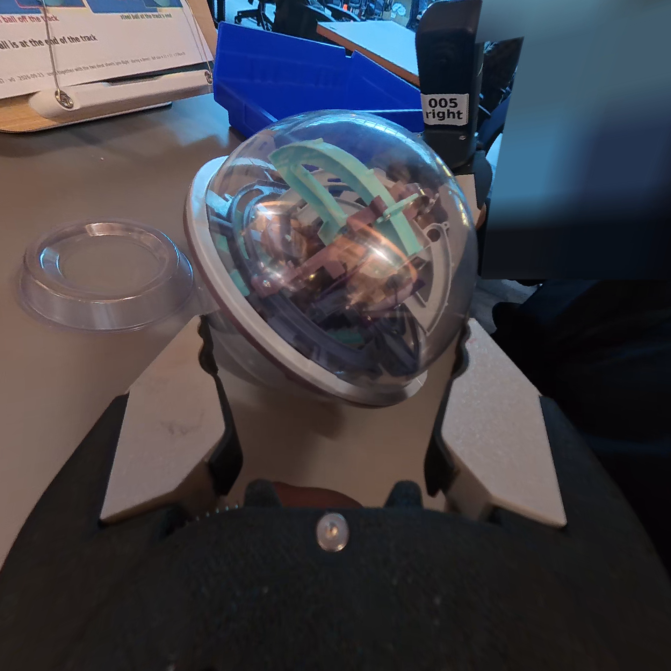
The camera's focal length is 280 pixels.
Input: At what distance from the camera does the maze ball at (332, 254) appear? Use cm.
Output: 10
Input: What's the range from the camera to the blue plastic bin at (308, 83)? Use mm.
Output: 468
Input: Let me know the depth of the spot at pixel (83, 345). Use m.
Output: 0.18
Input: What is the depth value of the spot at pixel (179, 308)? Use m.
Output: 0.22
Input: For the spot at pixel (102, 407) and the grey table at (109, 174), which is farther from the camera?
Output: grey table at (109, 174)
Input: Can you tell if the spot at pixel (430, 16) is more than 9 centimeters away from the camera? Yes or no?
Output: Yes.
